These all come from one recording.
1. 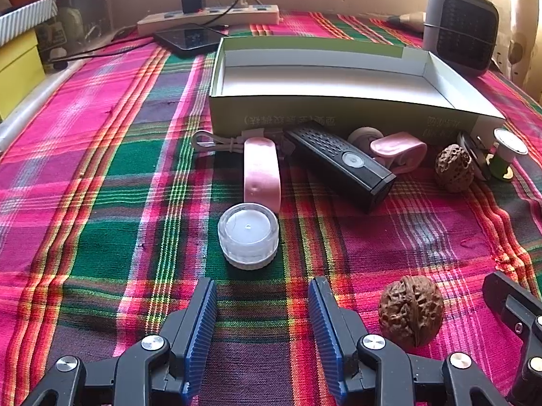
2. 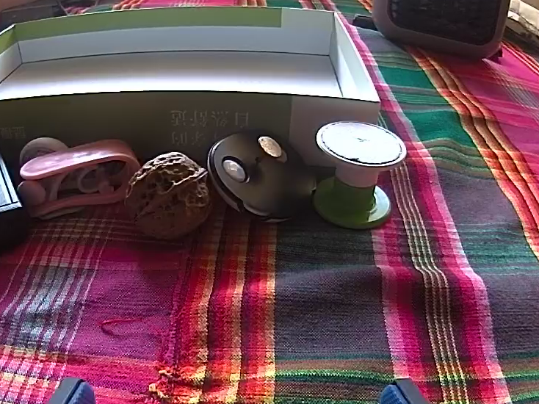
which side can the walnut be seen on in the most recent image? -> left
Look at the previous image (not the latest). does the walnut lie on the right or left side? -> right
